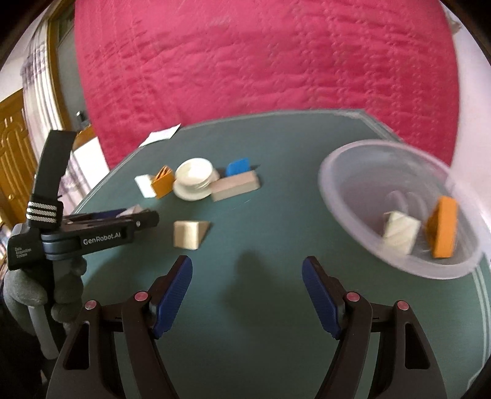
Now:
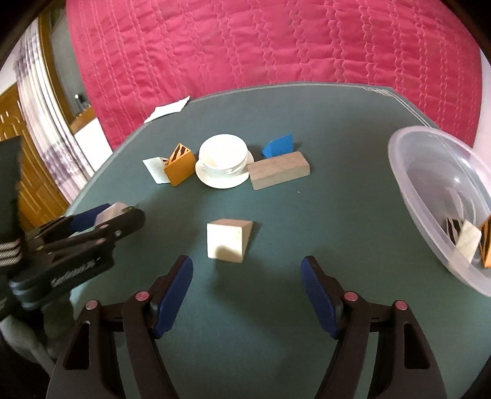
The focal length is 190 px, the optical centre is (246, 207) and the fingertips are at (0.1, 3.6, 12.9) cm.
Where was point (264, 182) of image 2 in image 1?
[221, 195]
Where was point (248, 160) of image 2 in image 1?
[213, 179]
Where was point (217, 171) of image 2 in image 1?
[187, 186]
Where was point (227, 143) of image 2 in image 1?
[197, 165]
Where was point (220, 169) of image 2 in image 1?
[190, 185]
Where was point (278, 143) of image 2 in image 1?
[237, 165]
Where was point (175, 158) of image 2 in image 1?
[160, 176]
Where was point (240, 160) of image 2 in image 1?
[204, 178]
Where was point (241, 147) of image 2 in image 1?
[207, 168]
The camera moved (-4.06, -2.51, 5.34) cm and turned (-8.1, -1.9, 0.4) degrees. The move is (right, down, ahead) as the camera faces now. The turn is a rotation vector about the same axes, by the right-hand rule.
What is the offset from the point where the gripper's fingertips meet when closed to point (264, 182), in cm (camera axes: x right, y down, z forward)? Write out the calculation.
Match in image 1: (221, 195)
Lens distortion: small
Corrected for the turn = (221, 195) rotated by (8.1, 1.9, -0.4) degrees = (227, 168)
Parallax in x = 227 - 264 = -37 px
Pixels from centre = 227 - 246 = -19 px
Depth = (focal length * move right - pixels from centre * move ahead) / parallax = (190 * (-4.06) - (-19) * 5.34) / (-37) = (-771.4 - (-101.46)) / (-37) = -669.94 / (-37) = 18.1 cm
Right of the camera = (x - centre x) * depth / focal length = (264 - 246) * 18.1 / 190 = 1.7 cm
Down from the camera = (y - centre y) * depth / focal length = (182 - 207) * 18.1 / 190 = -2.4 cm
From the fingertips = (right, down, depth) - fingertips = (1.7, -2.4, 18.1) - (0.1, 3.6, 12.9) = (1.6, -6.0, 5.2) cm
Between the fingers? no
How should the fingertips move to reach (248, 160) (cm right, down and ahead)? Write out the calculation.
Match in image 1: (213, 179)
Lens distortion: small
Corrected for the turn = (213, 179) rotated by (8.1, 1.9, -0.4) degrees = (218, 151)
Parallax in x = 218 - 248 = -30 px
Pixels from centre = 218 - 246 = -28 px
Depth = (focal length * move right - pixels from centre * move ahead) / parallax = (190 * (-4.06) - (-28) * 5.34) / (-30) = (-771.4 - (-149.52)) / (-30) = -621.88 / (-30) = 20.7 cm
Right of the camera = (x - centre x) * depth / focal length = (248 - 246) * 20.7 / 190 = 0.2 cm
Down from the camera = (y - centre y) * depth / focal length = (160 - 207) * 20.7 / 190 = -5.1 cm
From the fingertips = (right, down, depth) - fingertips = (0.2, -5.1, 20.7) - (0.1, 3.6, 12.9) = (0.1, -8.7, 7.8) cm
Between the fingers? no
